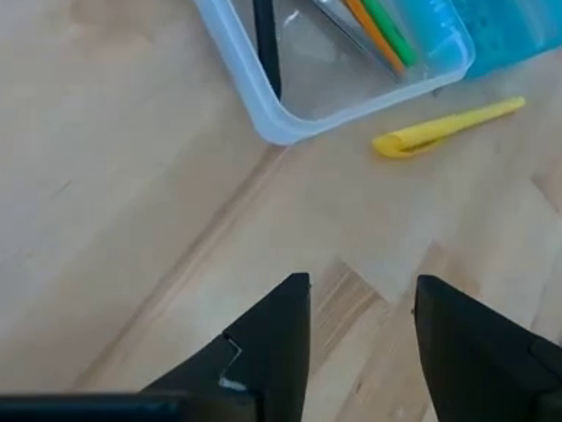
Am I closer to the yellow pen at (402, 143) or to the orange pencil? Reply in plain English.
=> closer: the yellow pen
